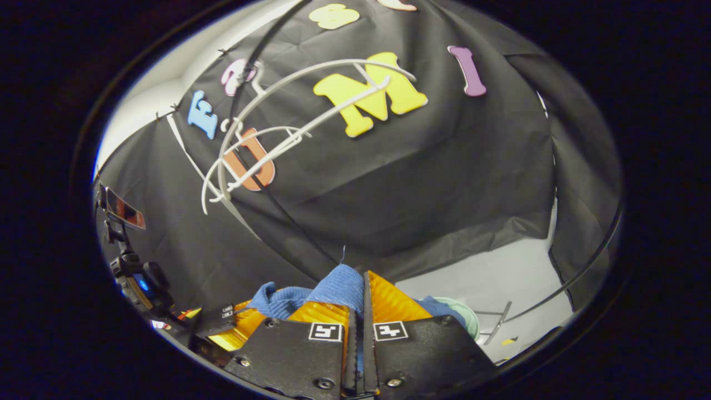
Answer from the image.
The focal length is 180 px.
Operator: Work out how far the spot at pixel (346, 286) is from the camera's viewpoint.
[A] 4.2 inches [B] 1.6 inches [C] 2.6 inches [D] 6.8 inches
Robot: [A] 4.2 inches
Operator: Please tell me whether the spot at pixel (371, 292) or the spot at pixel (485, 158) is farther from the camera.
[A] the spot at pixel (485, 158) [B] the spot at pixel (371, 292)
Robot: [A] the spot at pixel (485, 158)
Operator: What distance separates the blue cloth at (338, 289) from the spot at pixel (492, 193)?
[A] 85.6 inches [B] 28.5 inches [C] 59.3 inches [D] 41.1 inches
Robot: [D] 41.1 inches
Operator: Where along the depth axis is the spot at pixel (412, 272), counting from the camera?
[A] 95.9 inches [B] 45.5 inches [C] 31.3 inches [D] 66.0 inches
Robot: [B] 45.5 inches
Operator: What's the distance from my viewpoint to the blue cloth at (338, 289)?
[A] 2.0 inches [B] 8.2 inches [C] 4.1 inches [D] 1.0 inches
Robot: [C] 4.1 inches
